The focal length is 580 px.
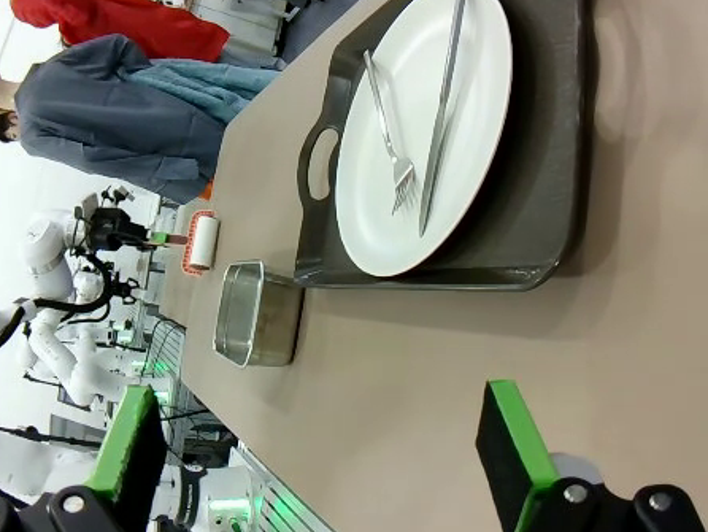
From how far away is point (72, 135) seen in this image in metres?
1.66

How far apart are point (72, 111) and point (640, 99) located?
1.72 m

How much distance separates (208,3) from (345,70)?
394.7 cm

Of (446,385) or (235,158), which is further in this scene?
(235,158)

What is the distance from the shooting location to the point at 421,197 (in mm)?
441

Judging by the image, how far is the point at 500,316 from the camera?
1.192 feet

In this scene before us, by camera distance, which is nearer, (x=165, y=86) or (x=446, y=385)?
(x=446, y=385)

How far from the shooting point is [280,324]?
641 mm

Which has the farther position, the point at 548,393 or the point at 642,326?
the point at 548,393

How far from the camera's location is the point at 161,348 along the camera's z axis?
8.627 feet

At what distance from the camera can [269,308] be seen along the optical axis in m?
0.63

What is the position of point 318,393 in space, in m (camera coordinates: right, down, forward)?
(-0.036, 0.131, 0.582)

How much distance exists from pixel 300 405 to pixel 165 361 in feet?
6.56

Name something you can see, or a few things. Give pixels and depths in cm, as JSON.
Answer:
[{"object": "plate", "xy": [427, 108], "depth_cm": 46.4}]

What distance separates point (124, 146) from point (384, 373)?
5.067ft

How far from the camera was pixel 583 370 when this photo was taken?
11.55 inches

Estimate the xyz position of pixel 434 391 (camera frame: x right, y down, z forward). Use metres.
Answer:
(0.058, 0.091, 0.410)

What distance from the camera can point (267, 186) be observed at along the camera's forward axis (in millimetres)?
892
